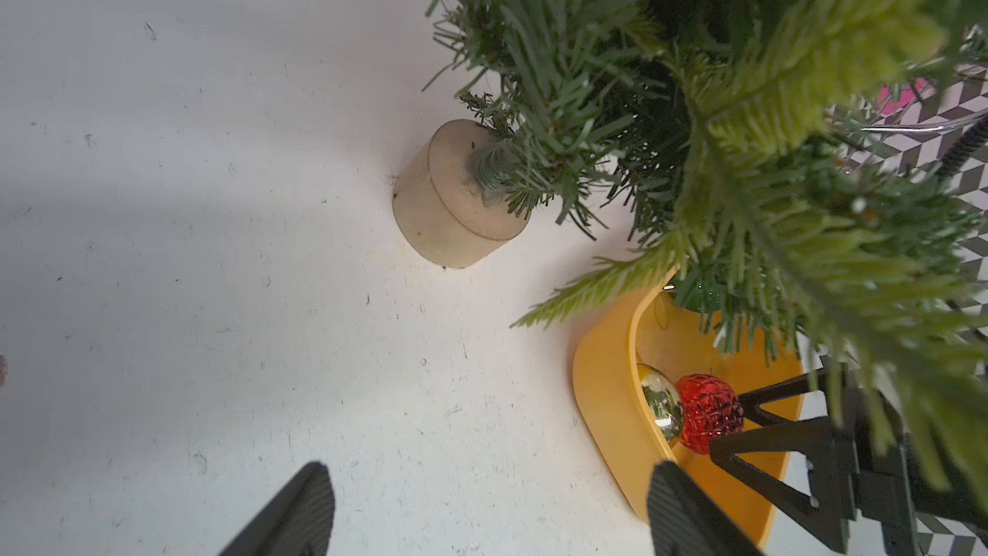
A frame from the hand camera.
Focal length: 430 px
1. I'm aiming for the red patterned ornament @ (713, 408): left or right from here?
right
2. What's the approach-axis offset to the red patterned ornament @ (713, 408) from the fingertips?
17.1 centimetres
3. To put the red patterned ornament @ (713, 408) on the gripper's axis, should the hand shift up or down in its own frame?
down
